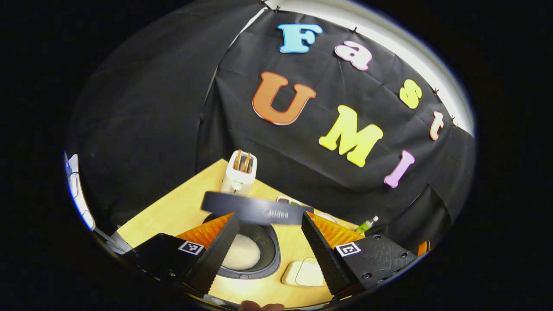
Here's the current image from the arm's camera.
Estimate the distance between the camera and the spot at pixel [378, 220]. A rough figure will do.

About 694 mm

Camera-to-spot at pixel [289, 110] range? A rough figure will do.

About 694 mm

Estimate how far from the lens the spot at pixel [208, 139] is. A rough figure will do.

About 832 mm

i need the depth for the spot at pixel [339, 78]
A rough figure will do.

About 563 mm

